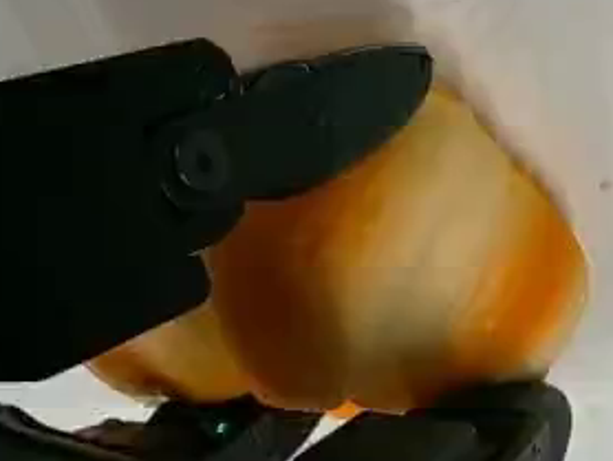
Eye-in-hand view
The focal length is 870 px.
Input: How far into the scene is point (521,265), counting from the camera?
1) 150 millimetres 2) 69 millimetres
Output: 1
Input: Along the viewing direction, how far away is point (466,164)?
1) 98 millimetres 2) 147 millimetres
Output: 2
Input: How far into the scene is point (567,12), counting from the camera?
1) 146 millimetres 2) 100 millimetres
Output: 1
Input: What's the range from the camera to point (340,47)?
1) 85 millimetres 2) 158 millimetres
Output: 2
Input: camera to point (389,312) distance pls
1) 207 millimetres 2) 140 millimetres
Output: 2
